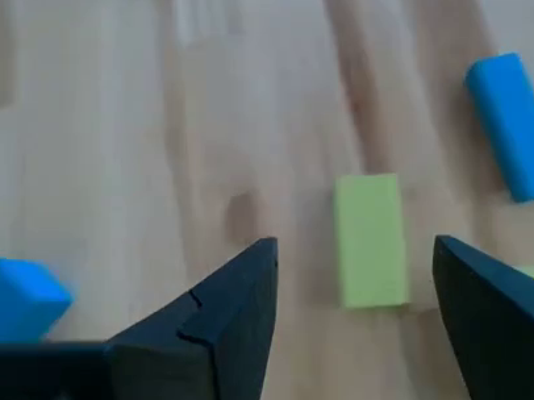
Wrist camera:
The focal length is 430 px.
Do you think the blue bar located at [520, 126] or the blue cube is closer to the camera?
Answer:
That would be the blue cube.
Estimate the light green bar located at [370, 240]'s real width, not how big it looks in the image.
Answer:
3.1 cm or so.
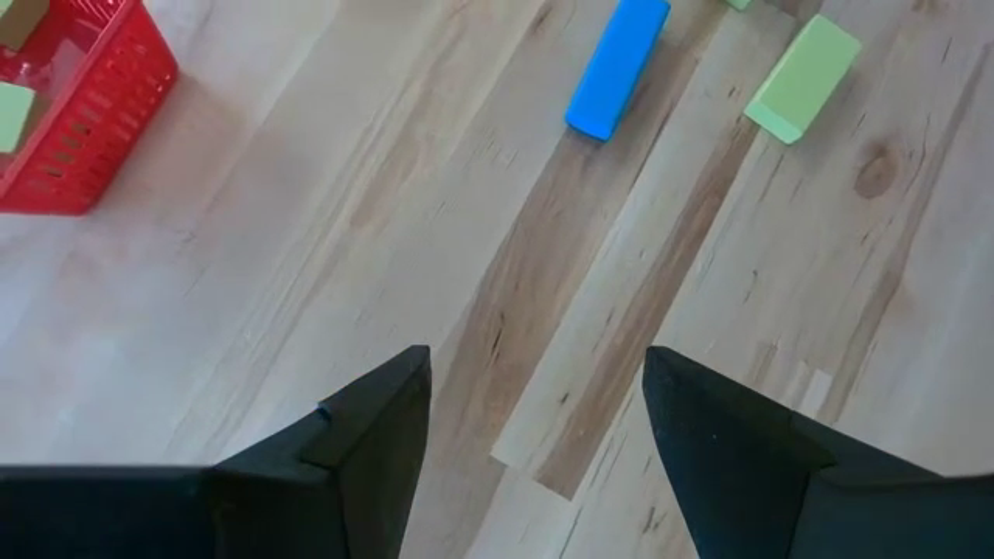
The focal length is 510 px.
Estimate the green block's real width, not how big it looks in the image.
Answer:
3.0 cm or so.
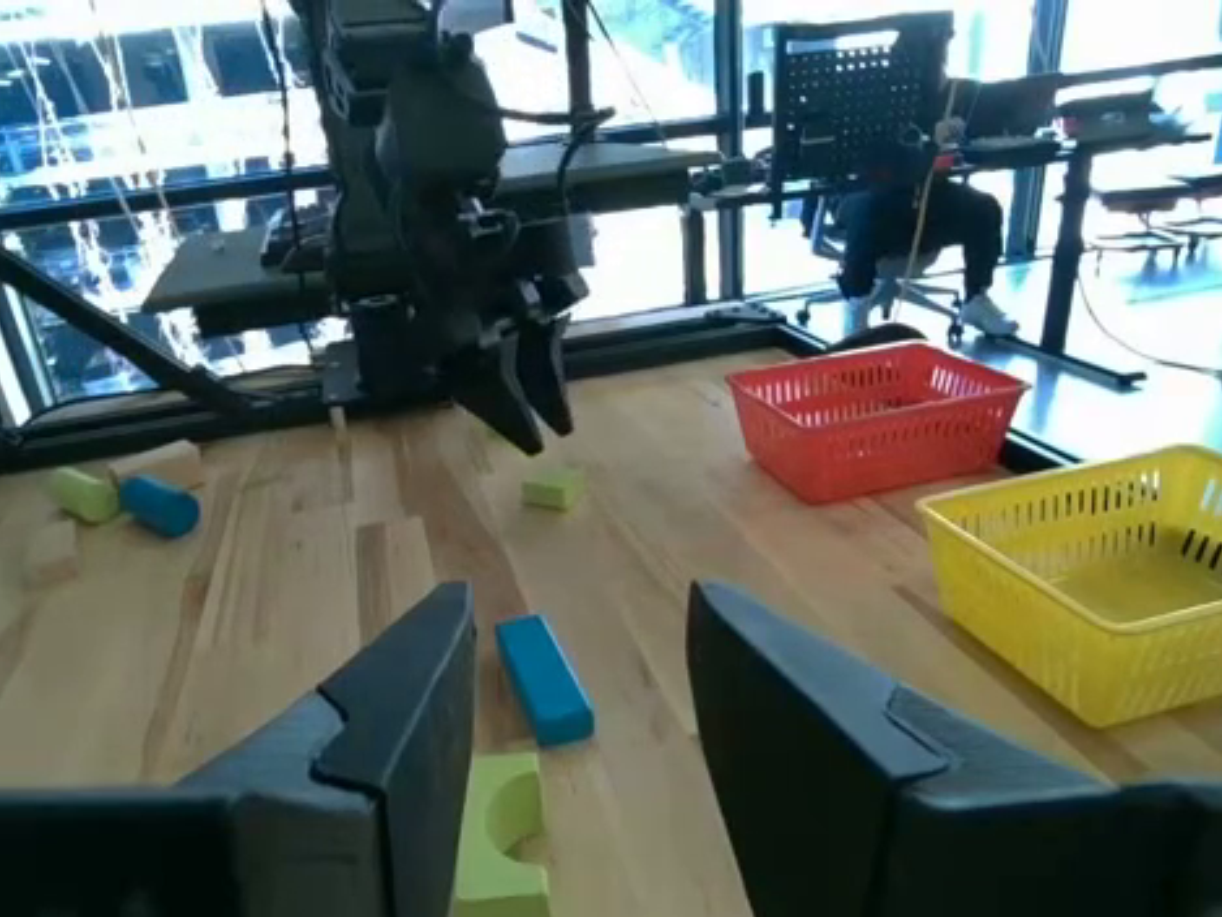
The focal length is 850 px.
Estimate the blue bar's real width, not how big it looks in the image.
Answer:
2.7 cm or so.
